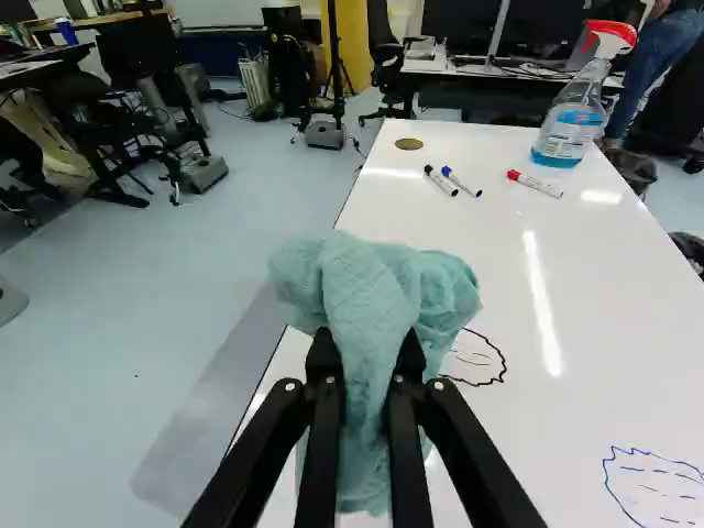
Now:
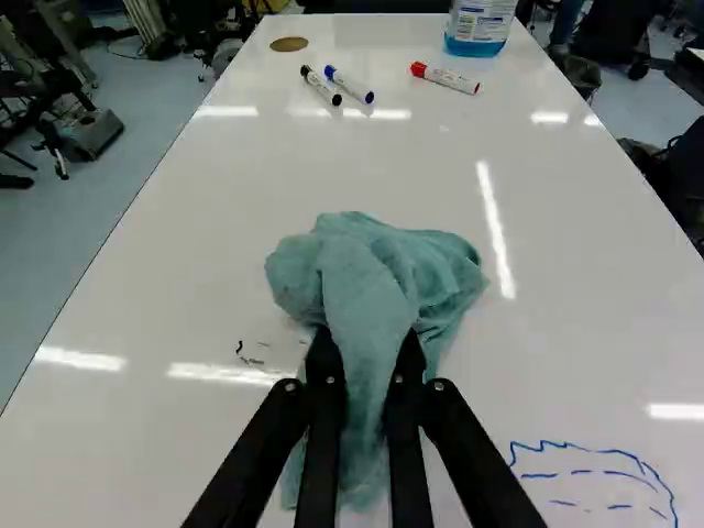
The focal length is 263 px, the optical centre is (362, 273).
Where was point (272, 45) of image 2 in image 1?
[395, 143]
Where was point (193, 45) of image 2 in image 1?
[289, 114]
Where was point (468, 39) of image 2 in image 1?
[552, 155]
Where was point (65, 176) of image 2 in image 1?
[176, 203]
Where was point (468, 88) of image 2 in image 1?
[553, 192]
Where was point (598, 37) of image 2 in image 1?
[653, 134]
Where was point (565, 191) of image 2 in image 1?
[639, 282]
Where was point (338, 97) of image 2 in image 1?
[456, 191]
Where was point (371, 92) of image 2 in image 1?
[480, 190]
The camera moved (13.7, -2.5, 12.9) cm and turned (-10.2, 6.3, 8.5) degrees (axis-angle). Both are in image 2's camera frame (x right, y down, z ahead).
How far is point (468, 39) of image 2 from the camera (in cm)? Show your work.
In image 1: (552, 155)
Lens distortion: small
Corrected for the turn = (552, 155) rotated by (10.2, -6.3, -8.5) degrees = (506, 77)
Disparity in x = 506 − 468 = 38 px
Pixels from centre = 506 − 362 = 144 px
Depth = (focal length × move right − pixels from centre × move ahead) / disparity = (263 × 13.7 − 144 × 12.9) / 38 = (3603.1 − 1857.6) / 38 = 1745.5 / 38 = 45.9 cm
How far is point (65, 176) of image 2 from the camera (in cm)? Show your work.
In image 1: (176, 203)
Lens distortion: too large to triangulate
Estimated depth ≈ 149.4 cm
